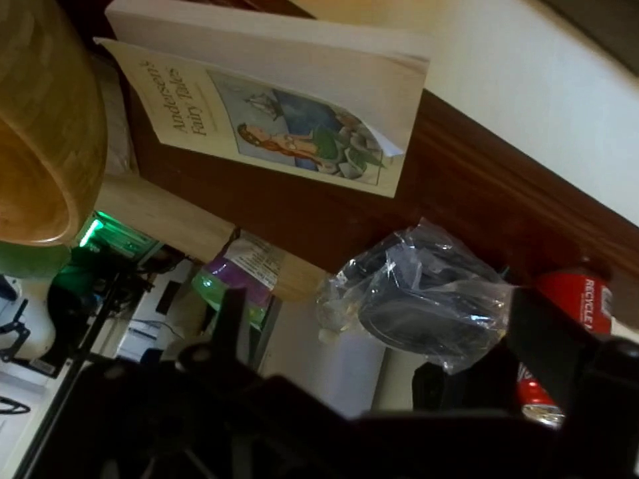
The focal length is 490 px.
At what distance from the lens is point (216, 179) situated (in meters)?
0.472

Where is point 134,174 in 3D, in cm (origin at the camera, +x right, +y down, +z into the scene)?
(-19.6, -6.9, 50.6)

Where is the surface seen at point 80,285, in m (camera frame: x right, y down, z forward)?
(-0.687, 0.131, 1.361)

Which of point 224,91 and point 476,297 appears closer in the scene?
point 224,91

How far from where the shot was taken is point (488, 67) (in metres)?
0.548

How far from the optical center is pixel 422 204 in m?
0.418

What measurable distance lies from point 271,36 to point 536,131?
14.88 inches

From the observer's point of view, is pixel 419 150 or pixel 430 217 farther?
pixel 430 217

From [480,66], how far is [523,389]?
1.097 feet

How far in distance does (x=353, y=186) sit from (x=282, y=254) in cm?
32.2

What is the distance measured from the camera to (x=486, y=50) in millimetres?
556

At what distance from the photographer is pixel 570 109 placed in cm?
60.0

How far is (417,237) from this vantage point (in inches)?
16.82

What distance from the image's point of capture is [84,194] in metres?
0.300

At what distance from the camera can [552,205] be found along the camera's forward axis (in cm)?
39.0

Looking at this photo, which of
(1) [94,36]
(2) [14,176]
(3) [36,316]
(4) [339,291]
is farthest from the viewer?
(3) [36,316]

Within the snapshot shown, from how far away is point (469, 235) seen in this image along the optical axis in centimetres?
43.4

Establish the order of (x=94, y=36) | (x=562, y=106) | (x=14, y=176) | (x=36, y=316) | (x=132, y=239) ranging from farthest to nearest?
(x=132, y=239) → (x=36, y=316) → (x=562, y=106) → (x=14, y=176) → (x=94, y=36)

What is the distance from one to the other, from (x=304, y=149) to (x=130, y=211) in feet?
2.061

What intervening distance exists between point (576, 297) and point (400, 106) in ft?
0.804

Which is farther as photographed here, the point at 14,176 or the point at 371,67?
the point at 14,176

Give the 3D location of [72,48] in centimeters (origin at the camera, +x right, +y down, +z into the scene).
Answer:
(-14.4, -11.1, 27.7)
